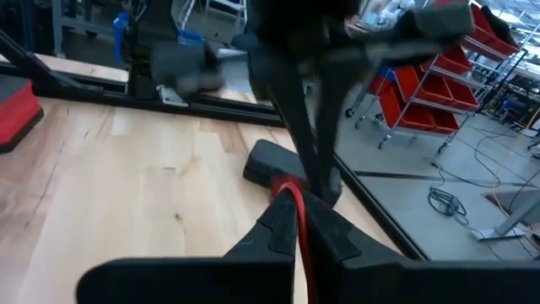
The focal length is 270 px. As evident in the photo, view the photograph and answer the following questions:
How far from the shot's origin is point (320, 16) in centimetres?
15.1

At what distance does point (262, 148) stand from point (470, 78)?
133.48 inches

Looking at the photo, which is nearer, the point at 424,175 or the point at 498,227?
the point at 498,227

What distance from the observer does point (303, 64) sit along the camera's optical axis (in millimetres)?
159

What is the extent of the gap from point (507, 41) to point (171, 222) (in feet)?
12.051

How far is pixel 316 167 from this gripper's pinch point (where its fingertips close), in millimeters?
60

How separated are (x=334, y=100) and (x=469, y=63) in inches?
130.49

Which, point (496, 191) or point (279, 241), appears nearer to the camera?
point (279, 241)

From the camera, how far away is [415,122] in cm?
295.6

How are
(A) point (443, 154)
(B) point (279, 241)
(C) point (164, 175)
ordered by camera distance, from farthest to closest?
(A) point (443, 154), (C) point (164, 175), (B) point (279, 241)

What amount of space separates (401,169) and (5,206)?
9.256 feet

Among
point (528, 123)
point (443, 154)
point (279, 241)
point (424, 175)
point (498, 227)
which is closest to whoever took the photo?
point (279, 241)

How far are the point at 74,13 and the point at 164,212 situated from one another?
273.0 centimetres

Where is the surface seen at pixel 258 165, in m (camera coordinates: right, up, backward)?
(-0.020, -0.019, -0.426)

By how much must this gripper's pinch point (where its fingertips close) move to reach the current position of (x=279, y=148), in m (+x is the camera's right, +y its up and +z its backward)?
(0.004, 0.028, -0.371)

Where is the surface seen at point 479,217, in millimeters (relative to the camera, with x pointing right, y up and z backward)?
(1810, -554, -2350)

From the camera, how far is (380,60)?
174 mm

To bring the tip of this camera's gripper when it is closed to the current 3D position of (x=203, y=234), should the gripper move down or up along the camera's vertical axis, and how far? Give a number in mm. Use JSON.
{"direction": "down", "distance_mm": 77}

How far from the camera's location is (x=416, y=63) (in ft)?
0.651

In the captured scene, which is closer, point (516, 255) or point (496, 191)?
point (516, 255)

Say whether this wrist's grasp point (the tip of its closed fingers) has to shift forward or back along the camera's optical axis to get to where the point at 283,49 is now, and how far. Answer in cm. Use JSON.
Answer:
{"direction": "forward", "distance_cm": 4.6}

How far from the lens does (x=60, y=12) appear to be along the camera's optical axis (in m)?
1.923

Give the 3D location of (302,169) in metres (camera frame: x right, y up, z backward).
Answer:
(0.051, -0.025, -0.444)

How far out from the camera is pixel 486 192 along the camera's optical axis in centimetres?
290.2

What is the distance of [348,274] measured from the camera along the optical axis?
0.055 meters

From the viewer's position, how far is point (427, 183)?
258.0 centimetres

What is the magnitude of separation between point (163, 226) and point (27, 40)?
2229mm
